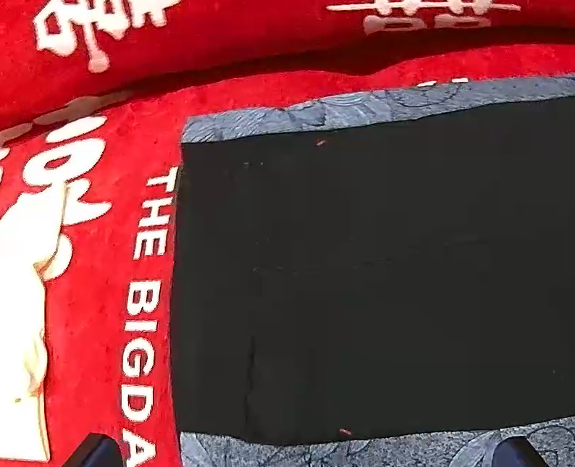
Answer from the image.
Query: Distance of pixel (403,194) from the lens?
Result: 37.2 centimetres
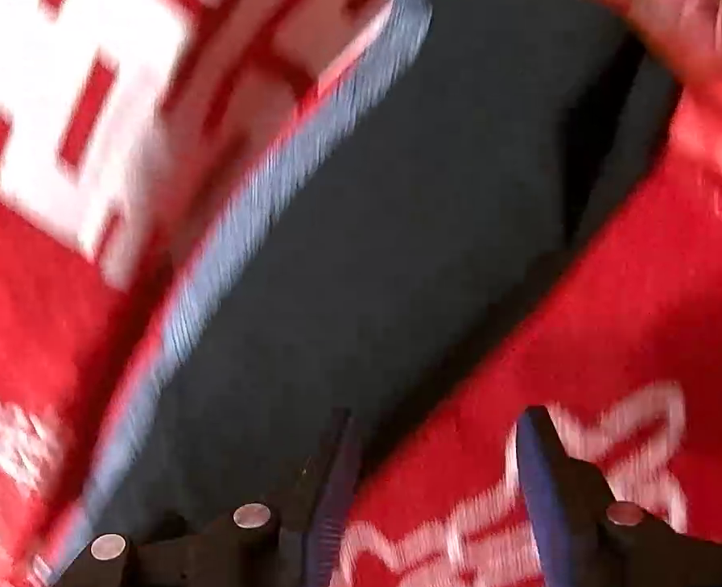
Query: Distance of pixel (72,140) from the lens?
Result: 26.4 centimetres
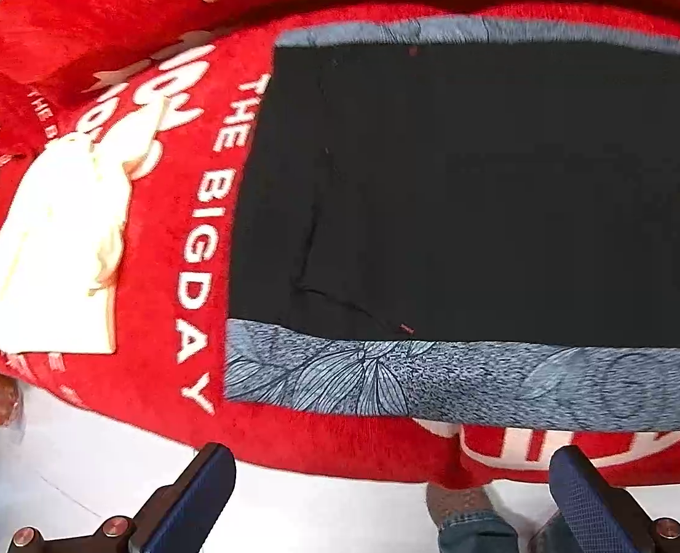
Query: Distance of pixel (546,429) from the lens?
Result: 20.1 centimetres
